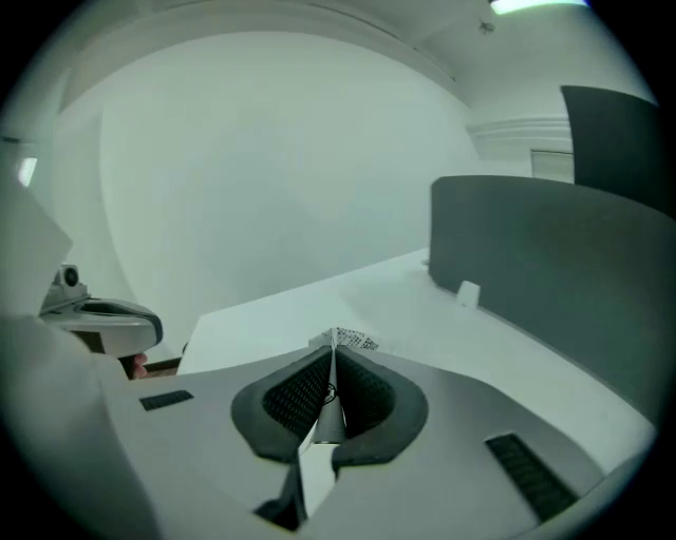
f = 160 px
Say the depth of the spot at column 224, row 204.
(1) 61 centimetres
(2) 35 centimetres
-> (2)
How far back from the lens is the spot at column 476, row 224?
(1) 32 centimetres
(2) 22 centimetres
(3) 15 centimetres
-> (2)
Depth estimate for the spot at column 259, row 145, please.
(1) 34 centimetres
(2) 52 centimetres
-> (1)
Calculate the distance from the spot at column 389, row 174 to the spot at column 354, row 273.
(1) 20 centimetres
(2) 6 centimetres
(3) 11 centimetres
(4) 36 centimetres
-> (4)
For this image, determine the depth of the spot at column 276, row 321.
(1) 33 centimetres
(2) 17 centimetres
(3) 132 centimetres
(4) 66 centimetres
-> (1)
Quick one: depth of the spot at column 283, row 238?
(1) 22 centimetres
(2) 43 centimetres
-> (2)
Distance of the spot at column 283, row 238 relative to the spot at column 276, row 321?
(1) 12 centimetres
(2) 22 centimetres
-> (2)
